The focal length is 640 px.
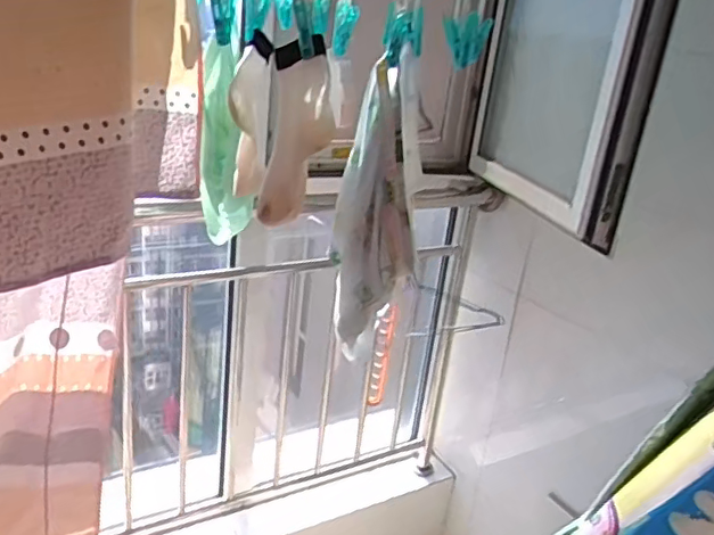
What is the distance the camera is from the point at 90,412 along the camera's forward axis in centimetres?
91.8

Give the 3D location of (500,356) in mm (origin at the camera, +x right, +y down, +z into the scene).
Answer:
(350, 219, 1574)

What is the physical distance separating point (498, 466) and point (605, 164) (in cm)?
84.8

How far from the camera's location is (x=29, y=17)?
531mm

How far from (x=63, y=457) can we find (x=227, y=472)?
66.0 cm

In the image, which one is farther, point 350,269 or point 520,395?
point 520,395

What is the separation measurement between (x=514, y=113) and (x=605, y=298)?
1.754 ft

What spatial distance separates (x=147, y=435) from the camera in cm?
200.9

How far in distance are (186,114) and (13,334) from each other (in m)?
0.371

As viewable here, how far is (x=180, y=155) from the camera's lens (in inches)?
29.67

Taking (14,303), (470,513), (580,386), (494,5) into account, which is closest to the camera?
(14,303)

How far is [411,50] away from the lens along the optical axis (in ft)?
2.471

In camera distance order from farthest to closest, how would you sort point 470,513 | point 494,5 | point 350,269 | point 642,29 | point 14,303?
point 470,513
point 494,5
point 642,29
point 14,303
point 350,269

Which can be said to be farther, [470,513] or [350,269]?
[470,513]

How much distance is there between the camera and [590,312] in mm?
1673

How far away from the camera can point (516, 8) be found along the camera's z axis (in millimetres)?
1400

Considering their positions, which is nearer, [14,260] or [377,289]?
[14,260]

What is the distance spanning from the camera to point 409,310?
5.073ft

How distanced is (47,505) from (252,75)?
701 mm

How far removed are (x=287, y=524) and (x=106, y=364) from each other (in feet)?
2.911

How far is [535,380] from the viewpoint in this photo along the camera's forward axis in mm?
2079

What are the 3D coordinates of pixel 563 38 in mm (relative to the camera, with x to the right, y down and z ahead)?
(384, -428, 1207)

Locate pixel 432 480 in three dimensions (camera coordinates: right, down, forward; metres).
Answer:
(0.204, 0.582, 1.746)
